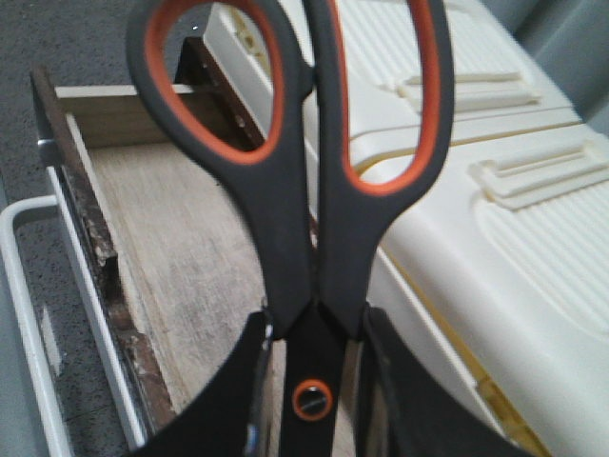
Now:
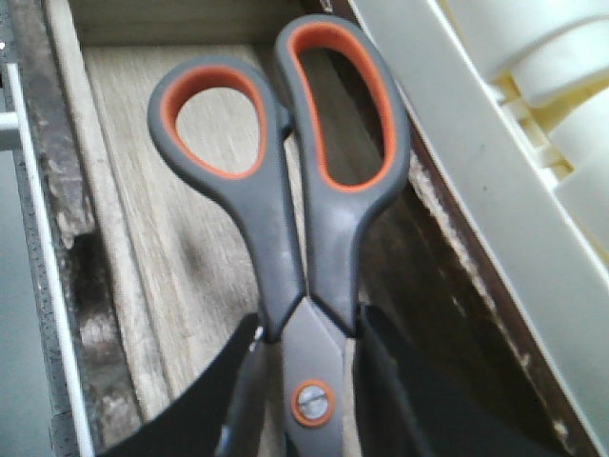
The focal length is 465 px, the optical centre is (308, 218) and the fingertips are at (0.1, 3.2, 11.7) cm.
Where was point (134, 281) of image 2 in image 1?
[134, 289]
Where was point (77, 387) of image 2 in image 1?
[111, 343]
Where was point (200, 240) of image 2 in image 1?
[170, 271]
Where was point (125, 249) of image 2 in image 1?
[127, 272]
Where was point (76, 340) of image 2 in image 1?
[107, 318]
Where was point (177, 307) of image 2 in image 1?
[158, 314]
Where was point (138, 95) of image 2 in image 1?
[121, 179]
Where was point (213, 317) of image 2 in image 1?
[183, 319]
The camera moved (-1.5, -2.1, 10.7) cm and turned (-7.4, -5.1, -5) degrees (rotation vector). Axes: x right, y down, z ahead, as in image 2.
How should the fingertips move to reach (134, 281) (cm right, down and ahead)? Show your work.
Same point in image 1: (134, 289)
Lens distortion: small
With the camera's turn undone = (134, 289) rotated by (7.4, 5.1, 5) degrees = (178, 214)
Parallax in y = 214 - 281 = -67 px
Pixels from centre = 214 - 218 = -4 px
Depth = (focal length * move down - pixels from centre * move ahead) / parallax = (465 * (-2.1) - (-4) * 10.7) / (-67) = (-976.5 - (-42.8)) / (-67) = -933.7 / (-67) = 13.9 cm
Right of the camera = (x - centre x) * depth / focal length = (134 - 308) * 13.9 / 465 = -5.2 cm
Down from the camera = (y - centre y) * depth / focal length = (281 - 218) * 13.9 / 465 = 1.9 cm
From the fingertips = (right, down, depth) - fingertips = (-5.2, 1.9, 13.9) - (0.1, 3.2, 11.7) = (-5.3, -1.3, 2.2) cm
Between the fingers? no
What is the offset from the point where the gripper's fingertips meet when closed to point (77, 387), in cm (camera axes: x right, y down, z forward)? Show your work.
Same point in image 1: (111, 343)
Lens distortion: small
With the camera's turn undone = (111, 343) rotated by (7.4, 5.1, 5) degrees = (155, 263)
Parallax in y = 263 - 387 = -124 px
Pixels from centre = 263 - 218 = 45 px
Depth = (focal length * move down - pixels from centre * move ahead) / parallax = (465 * (-2.1) - 45 * 10.7) / (-124) = (-976.5 - 481.5) / (-124) = -1458 / (-124) = 11.8 cm
Right of the camera = (x - centre x) * depth / focal length = (77 - 308) * 11.8 / 465 = -5.9 cm
Down from the camera = (y - centre y) * depth / focal length = (387 - 218) * 11.8 / 465 = 4.3 cm
From the fingertips = (right, down, depth) - fingertips = (-5.9, 4.3, 11.8) - (0.1, 3.2, 11.7) = (-6.0, 1.1, 0.1) cm
Between the fingers? no
